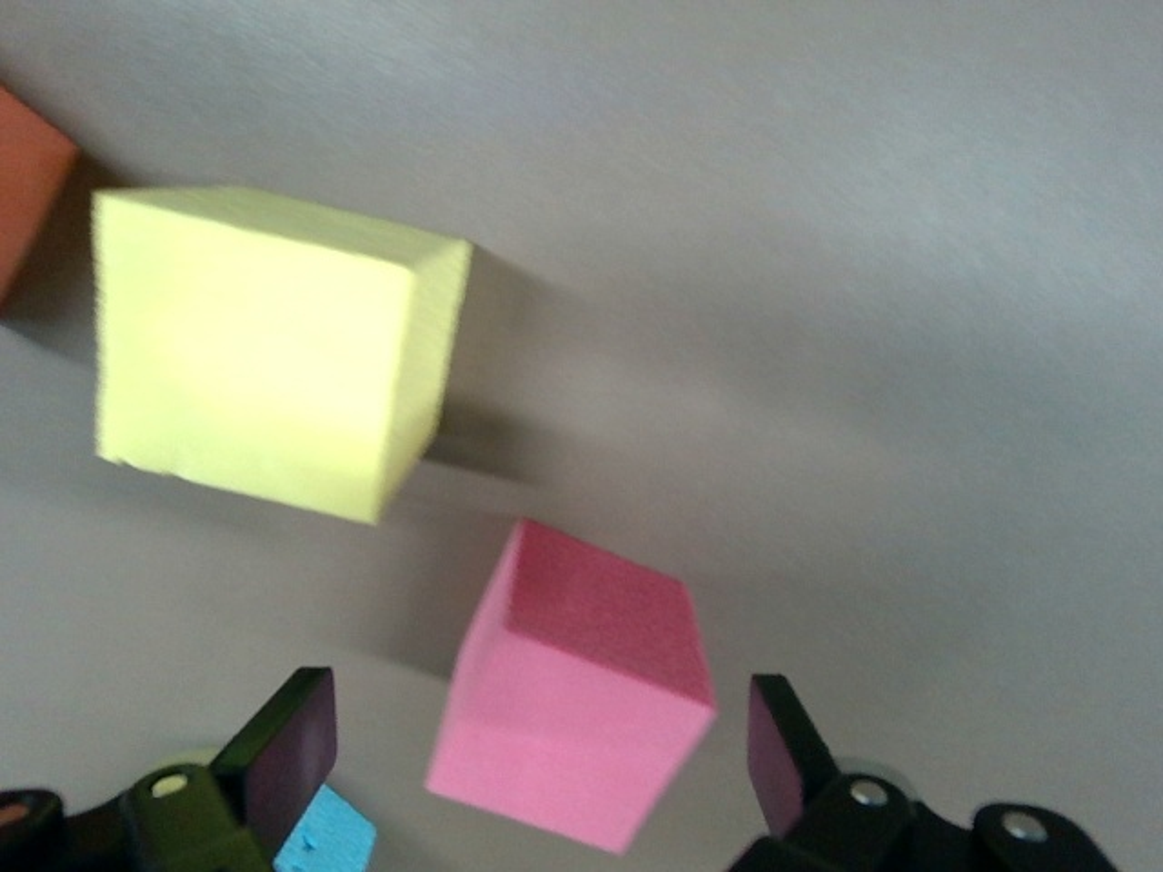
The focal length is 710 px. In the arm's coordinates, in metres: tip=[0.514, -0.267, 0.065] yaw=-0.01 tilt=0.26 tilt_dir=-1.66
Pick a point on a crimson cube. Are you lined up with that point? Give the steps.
Crimson cube: at (573, 687)
Spot straight below the gripper: (547, 670)
Error right in the image ≈ 0.006 m
Error up in the image ≈ -0.005 m
Image right, in the arm's axes = (cos(yaw), sin(yaw)) = (cos(-0.01), sin(-0.01)) = (1.000, -0.010)
Image up, in the arm's axes = (-sin(yaw), cos(yaw)) = (0.010, 1.000)
Move = error right × image right + error up × image up = 0.006 × (1.000, -0.010) + (-0.005) × (0.010, 1.000) = (0.006, -0.005) m
Target = tip + move = (0.514, -0.267) + (0.006, -0.005) = (0.520, -0.272) m
Length of the move = √(0.006² + (-0.005)²) = 0.008 m
Lined up (within 0.02 m)? 0.008 < 0.02, so yes
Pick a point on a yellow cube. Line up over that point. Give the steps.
Yellow cube: at (275, 347)
Spot straight below the gripper: (547, 670)
Error right in the image ≈ -0.054 m
Error up in the image ≈ 0.084 m
Image right, in the arm's axes = (cos(yaw), sin(yaw)) = (cos(-0.01), sin(-0.01)) = (1.000, -0.010)
Image up, in the arm's axes = (-sin(yaw), cos(yaw)) = (0.010, 1.000)
Move = error right × image right + error up × image up = -0.054 × (1.000, -0.010) + 0.084 × (0.010, 1.000) = (-0.053, 0.085) m
Target = tip + move = (0.514, -0.267) + (-0.053, 0.085) = (0.461, -0.182) m
Length of the move = √((-0.053)² + 0.085²) = 0.100 m
Already lined up (within 0.02 m)? 0.100 ≥ 0.02, so no
